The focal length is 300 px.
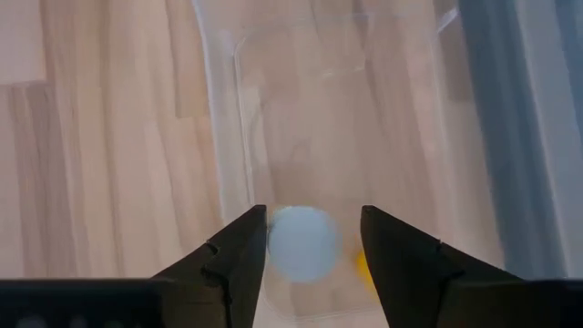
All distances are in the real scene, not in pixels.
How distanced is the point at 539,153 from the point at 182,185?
0.195 m

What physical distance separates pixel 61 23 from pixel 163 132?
8.9 centimetres

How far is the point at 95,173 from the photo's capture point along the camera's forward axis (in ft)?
0.553

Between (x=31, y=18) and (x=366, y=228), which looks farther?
(x=31, y=18)

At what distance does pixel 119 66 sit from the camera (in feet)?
0.567

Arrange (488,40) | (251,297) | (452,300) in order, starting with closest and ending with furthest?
(452,300), (251,297), (488,40)

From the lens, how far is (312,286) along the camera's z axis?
168 millimetres

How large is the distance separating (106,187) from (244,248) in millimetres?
135

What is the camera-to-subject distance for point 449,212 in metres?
0.174

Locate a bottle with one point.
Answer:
(301, 243)

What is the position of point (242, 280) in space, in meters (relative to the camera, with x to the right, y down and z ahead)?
(-0.011, 0.027, 0.071)

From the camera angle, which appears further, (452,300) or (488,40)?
(488,40)

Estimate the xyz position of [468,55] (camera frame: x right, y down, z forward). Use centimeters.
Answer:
(10.8, -6.7, 17.7)

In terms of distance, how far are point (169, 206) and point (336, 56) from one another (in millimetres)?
131

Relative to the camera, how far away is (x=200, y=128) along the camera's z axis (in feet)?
0.565

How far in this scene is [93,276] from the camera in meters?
0.165

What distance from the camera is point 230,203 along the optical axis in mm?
170

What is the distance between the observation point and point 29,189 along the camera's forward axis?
6.56 inches
